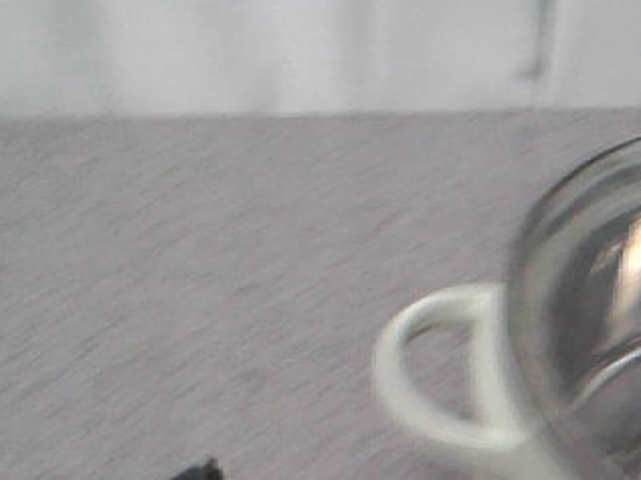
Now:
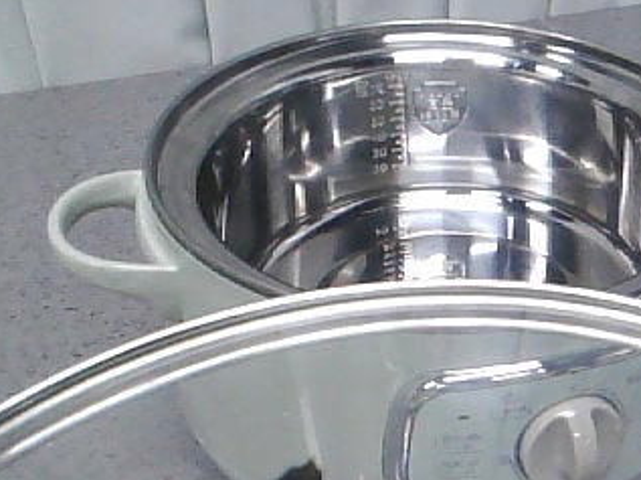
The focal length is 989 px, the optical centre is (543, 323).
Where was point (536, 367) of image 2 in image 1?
out of view
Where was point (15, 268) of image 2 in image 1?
[311, 320]
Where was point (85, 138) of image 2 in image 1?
[402, 178]
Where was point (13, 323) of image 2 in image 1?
[299, 387]
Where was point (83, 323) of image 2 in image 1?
[370, 402]
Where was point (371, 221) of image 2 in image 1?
out of view
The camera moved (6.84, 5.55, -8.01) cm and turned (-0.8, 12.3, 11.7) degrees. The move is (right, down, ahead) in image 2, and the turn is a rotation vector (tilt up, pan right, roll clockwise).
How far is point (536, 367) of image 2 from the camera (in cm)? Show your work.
Same point in image 1: out of view, so can't triangulate
Depth ≈ 31.9 cm
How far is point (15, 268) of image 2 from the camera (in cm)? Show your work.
Same point in image 1: (311, 320)
Lens distortion: small
With the camera's turn undone = (311, 320) rotated by (0.8, -12.3, -11.7) degrees = (76, 379)
Shift in y = 379 - 268 = 111 px
Pixels from centre = 379 - 323 = 56 px
Depth = (focal length × move down - pixels from centre × move ahead) / shift = (989 × 5.55 - 56 × (-8.01)) / 111 = (5488.95 - (-448.56)) / 111 = 5937.51 / 111 = 53.5 cm
